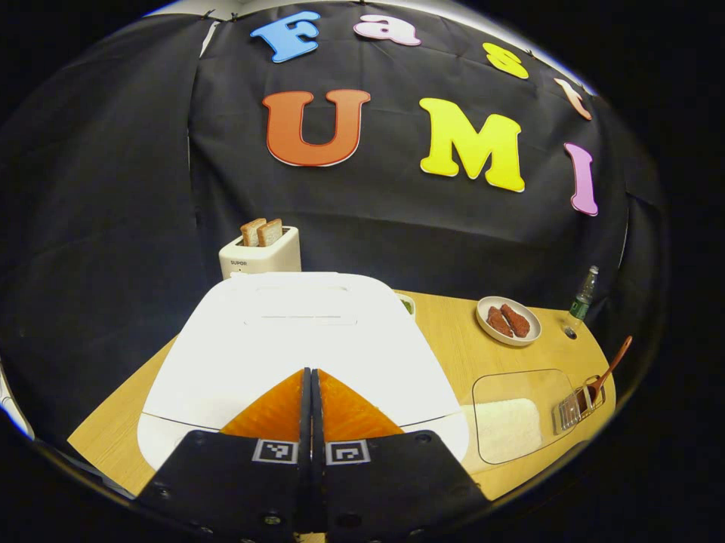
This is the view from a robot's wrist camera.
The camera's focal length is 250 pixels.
<question>Depth check: which is nearer the camera, the spot at pixel (350, 430) or the spot at pixel (459, 133)? Use a full sentence.</question>
<answer>Measured from the camera, the closer of the spot at pixel (350, 430) and the spot at pixel (459, 133) is the spot at pixel (350, 430).</answer>
<question>Depth check: which is nearer the camera, the spot at pixel (295, 165) or the spot at pixel (390, 280)? Use a full sentence.</question>
<answer>Measured from the camera, the closer of the spot at pixel (295, 165) and the spot at pixel (390, 280) is the spot at pixel (295, 165).</answer>
<question>Depth check: which is nearer the camera, the spot at pixel (176, 363) or the spot at pixel (233, 293)? Use a full sentence.</question>
<answer>Measured from the camera, the closer of the spot at pixel (176, 363) and the spot at pixel (233, 293) is the spot at pixel (176, 363).</answer>
<question>How far away from the viewer does the spot at pixel (388, 302) sit? Use a full sentence.</question>
<answer>The z-distance from the camera to the spot at pixel (388, 302) is 10.4 inches.</answer>
<question>Distance of the spot at pixel (233, 293) relative to the spot at pixel (295, 165)? Use a full sentence.</question>
<answer>The distance from the spot at pixel (295, 165) to the spot at pixel (233, 293) is 19.3 inches.</answer>
<question>What's the straight distance from the spot at pixel (459, 133) over to the spot at pixel (176, 363)? Use a full sentence.</question>
<answer>The estimated distance from the spot at pixel (176, 363) to the spot at pixel (459, 133) is 30.7 inches.</answer>
<question>What is the distance between the spot at pixel (350, 430) and the spot at pixel (390, 280), measured point to point? Use a full sentence.</question>
<answer>The straight-line distance between the spot at pixel (350, 430) and the spot at pixel (390, 280) is 25.2 inches.</answer>
